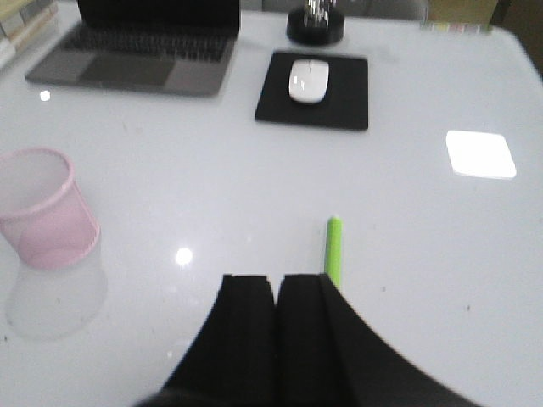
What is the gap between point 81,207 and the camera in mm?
408

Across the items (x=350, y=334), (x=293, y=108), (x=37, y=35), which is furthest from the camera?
(x=37, y=35)

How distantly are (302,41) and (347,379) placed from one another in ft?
2.196

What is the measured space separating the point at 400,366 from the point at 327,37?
0.663 meters

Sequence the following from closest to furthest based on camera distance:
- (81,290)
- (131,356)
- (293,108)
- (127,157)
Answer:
1. (131,356)
2. (81,290)
3. (127,157)
4. (293,108)

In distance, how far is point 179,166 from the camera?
0.503 metres

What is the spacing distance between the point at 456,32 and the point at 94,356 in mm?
713

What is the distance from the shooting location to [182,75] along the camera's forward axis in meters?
0.612

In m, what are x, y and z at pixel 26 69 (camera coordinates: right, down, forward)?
(-0.360, -0.184, 0.627)

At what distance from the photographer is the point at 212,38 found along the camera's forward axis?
2.209 feet

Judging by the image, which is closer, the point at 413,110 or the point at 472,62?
the point at 413,110

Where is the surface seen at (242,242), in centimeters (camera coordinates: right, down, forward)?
(-2.8, 5.1, 43.6)

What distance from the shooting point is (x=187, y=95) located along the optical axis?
59.3 centimetres

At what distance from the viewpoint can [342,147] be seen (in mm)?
527

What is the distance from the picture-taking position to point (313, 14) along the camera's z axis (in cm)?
66.7

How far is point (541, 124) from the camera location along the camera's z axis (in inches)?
21.96

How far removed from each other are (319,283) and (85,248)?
37.4 centimetres

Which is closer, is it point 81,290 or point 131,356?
point 131,356

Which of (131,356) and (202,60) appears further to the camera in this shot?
(202,60)

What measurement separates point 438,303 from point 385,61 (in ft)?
1.317

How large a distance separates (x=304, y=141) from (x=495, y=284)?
0.872 ft

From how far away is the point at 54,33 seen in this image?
2.251ft

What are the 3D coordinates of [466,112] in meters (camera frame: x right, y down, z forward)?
(0.268, -0.111, 0.572)
